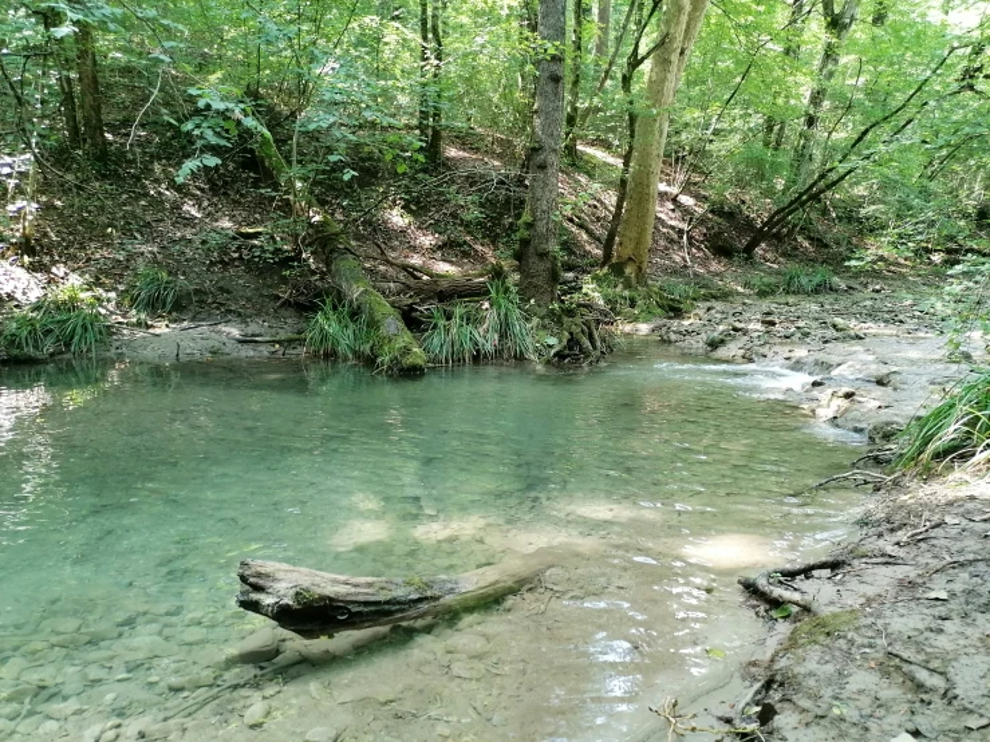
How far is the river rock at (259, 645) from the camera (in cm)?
270.3
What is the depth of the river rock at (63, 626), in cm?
282.8
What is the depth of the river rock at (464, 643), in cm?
273.6
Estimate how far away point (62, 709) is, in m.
2.328
